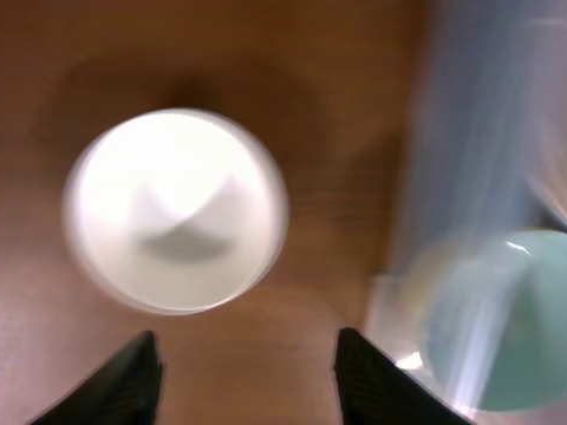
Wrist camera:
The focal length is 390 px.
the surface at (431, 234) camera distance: 28.4 cm.
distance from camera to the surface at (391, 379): 6.8 cm.
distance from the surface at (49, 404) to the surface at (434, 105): 36.5 cm.
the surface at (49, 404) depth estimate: 29.0 cm.
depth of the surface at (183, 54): 23.6 cm.
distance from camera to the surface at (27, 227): 25.3 cm.
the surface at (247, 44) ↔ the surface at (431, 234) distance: 18.2 cm.
